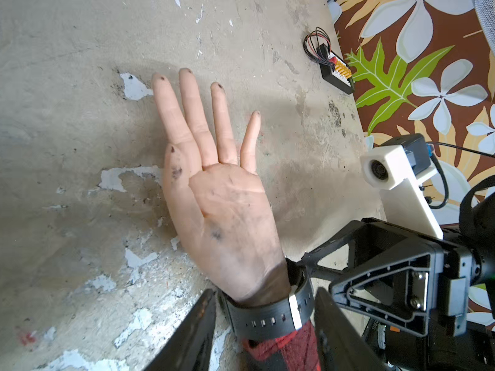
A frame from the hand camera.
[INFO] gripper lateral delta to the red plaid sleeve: right 1.8 centimetres
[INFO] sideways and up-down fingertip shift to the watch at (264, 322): left 0.2 centimetres; down 6.1 centimetres
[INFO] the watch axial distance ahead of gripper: 2.7 centimetres
